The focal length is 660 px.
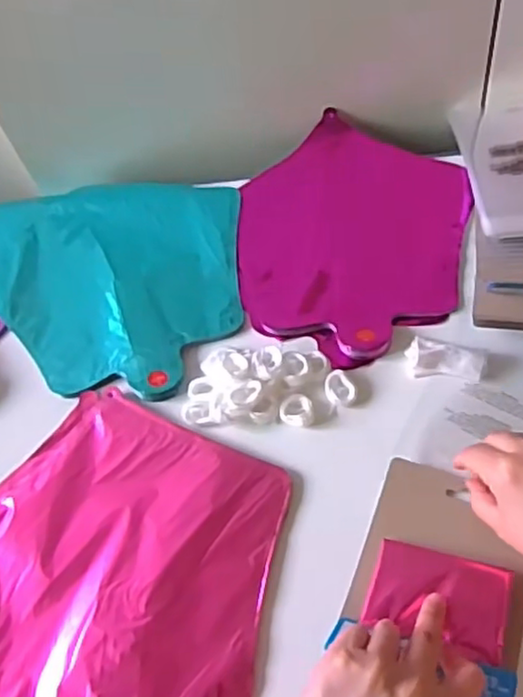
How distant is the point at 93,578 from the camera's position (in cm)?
45.5

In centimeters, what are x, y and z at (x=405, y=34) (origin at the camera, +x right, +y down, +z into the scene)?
(14.4, -30.7, 66.3)

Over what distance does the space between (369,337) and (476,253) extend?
0.433 ft

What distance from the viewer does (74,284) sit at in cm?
61.0

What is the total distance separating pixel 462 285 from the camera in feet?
1.80

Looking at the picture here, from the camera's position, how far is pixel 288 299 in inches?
22.02

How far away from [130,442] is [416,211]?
314 mm

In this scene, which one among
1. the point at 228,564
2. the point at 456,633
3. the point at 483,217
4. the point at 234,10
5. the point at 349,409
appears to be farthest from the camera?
the point at 234,10

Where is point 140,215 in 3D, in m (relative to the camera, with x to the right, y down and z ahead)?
(-0.111, -0.123, 0.649)

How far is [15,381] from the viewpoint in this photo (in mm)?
566

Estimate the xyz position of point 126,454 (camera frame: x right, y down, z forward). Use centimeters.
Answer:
(-9.9, 8.1, 50.3)

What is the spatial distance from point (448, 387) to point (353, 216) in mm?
189

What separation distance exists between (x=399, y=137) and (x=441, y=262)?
0.680ft

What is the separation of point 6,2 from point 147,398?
13.40 inches

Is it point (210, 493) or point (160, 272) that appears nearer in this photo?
point (210, 493)

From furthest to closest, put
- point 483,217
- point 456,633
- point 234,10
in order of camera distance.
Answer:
point 234,10 > point 483,217 > point 456,633

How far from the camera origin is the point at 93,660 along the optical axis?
42.1 centimetres

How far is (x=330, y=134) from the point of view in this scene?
64.9cm

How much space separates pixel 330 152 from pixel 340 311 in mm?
182

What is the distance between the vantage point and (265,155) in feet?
2.31

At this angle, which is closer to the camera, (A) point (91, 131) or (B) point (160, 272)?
(B) point (160, 272)

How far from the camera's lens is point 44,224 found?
2.181 feet
